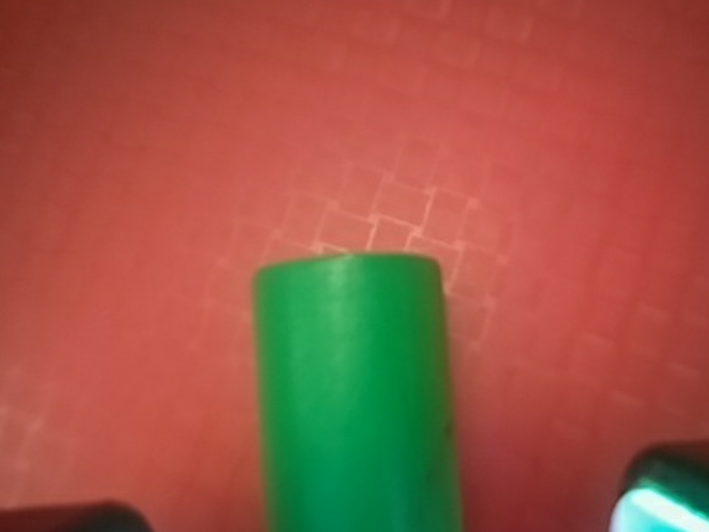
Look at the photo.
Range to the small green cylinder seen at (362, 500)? 7.6 centimetres
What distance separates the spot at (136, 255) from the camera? 11.6 centimetres
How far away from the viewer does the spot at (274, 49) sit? 12.2 centimetres
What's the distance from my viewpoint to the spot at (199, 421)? 10.8 centimetres
